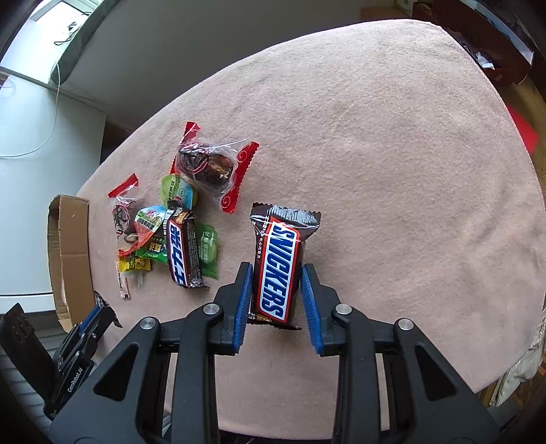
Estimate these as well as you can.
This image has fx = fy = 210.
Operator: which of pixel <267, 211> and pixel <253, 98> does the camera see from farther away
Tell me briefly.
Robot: Pixel <253, 98>, I'd say.
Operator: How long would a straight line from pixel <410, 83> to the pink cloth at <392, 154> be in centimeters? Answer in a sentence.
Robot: It comes to 7.4 centimetres.
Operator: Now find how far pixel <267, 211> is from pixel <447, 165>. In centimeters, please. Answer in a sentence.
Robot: I'd say 13.6 centimetres.
